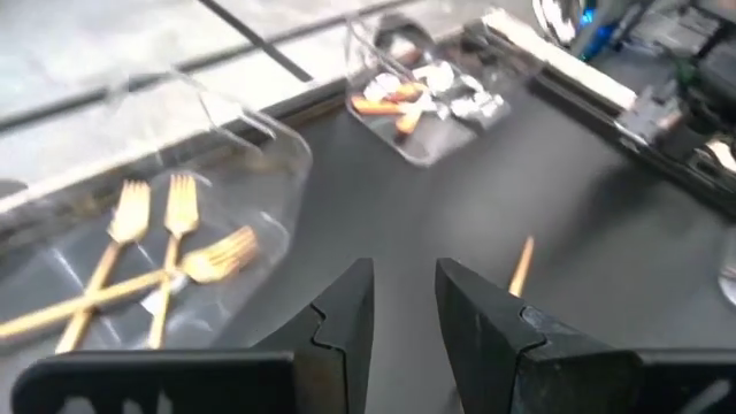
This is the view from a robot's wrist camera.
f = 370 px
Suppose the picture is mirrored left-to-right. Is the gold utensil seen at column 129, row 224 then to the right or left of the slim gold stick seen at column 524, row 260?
Right.
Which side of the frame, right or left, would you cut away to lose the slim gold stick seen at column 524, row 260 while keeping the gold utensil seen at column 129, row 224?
Right.
